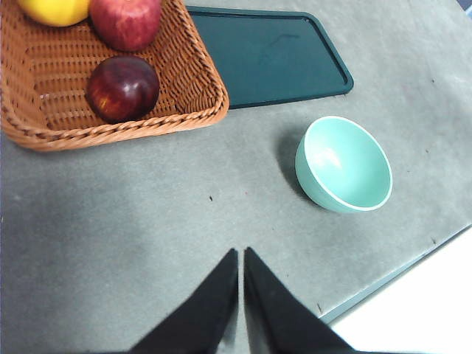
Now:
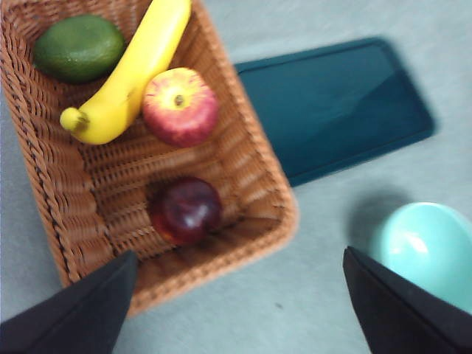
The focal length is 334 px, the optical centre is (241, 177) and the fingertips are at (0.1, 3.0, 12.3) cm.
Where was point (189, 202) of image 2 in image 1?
[128, 68]
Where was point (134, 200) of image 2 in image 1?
[74, 86]
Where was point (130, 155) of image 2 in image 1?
[74, 51]
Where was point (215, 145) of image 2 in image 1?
[159, 56]
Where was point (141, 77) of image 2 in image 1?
out of view
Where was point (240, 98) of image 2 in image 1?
[183, 10]
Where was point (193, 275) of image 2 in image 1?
[127, 126]
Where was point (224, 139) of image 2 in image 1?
[167, 48]
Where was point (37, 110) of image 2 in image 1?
out of view
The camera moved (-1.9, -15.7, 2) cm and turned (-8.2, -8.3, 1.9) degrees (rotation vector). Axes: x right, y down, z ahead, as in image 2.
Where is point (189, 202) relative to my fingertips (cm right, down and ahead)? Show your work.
In image 1: (128, 68)
Lens distortion: small
Without the rotation = (128, 68) rotated by (8.2, 8.3, -1.9) degrees = (171, 21)
Disparity in y = 21 − 202 = -181 px
Pixels from centre = 21 − 177 = -156 px
Depth = (focal length × move down − pixels from centre × move ahead) ÷ disparity = (334 × (-15.7) − (-156) × 2) ÷ (-181) = (-5243.8 − (-312)) ÷ (-181) = -4931.8 ÷ (-181) = 27.2 cm
Right of the camera = (x − centre x) × depth ÷ focal length = (189 − 241) × 27.2 ÷ 334 = -4.2 cm
Down from the camera = (y − centre y) × depth ÷ focal length = (202 − 177) × 27.2 ÷ 334 = 2.0 cm
Offset = (right, down, depth) − fingertips = (-4.2, 2.0, 27.2) − (0.1, 3.0, 12.3) = (-4.3, -1.0, 14.9) cm
Between the fingers? no
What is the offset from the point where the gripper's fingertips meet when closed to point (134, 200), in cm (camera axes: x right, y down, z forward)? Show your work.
In image 1: (74, 86)
Lens distortion: small
Without the rotation = (74, 86) rotated by (8.2, 8.3, -1.9) degrees = (121, 44)
Disparity in y = 44 − 200 = -156 px
Pixels from centre = 44 − 177 = -133 px
Depth = (focal length × move down − pixels from centre × move ahead) ÷ disparity = (334 × (-15.7) − (-133) × 2) ÷ (-156) = (-5243.8 − (-266)) ÷ (-156) = -4977.8 ÷ (-156) = 31.9 cm
Right of the camera = (x − centre x) × depth ÷ focal length = (134 − 241) × 31.9 ÷ 334 = -10.2 cm
Down from the camera = (y − centre y) × depth ÷ focal length = (200 − 177) × 31.9 ÷ 334 = 2.2 cm
Offset = (right, down, depth) − fingertips = (-10.2, 2.2, 31.9) − (0.1, 3.0, 12.3) = (-10.3, -0.8, 19.6) cm
Between the fingers? no
